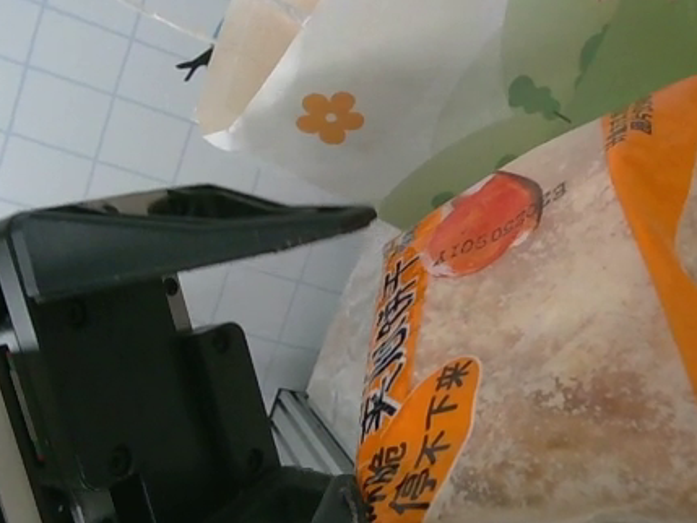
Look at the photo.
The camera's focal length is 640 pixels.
Operator: Measure how far the point at (x=96, y=10) and the point at (x=77, y=317) are from each other.
A: 1094 mm
B: 563 mm
Robot: B
Operator: Compute the depth of the point at (x=96, y=10) in camera coordinates.
A: 139 mm
B: 65 mm
C: 627 mm
D: 295 mm
Robot: C
Operator: How distant is the point at (x=127, y=369) from the point at (x=346, y=486)?
A: 168 mm
B: 103 mm
C: 64 mm
D: 39 mm
Robot: B
Operator: is the point at (x=346, y=486) closer than 40 mm to the camera
A: Yes
B: No
Robot: B
Operator: Camera distance of the point at (x=296, y=270)?
A: 775 mm
B: 214 mm
C: 407 mm
Robot: A
Operator: camera to the point at (x=127, y=369) distance pls
A: 37 mm
B: 80 mm
C: 364 mm
D: 170 mm
Robot: D
Operator: what's the real distance the point at (x=238, y=95) to the point at (x=296, y=270)
A: 423 mm
B: 129 mm
C: 71 mm
D: 234 mm
Robot: A
Operator: Check if the point at (x=290, y=5) is closer to camera than the point at (x=77, y=317).
A: No
B: Yes
Robot: A
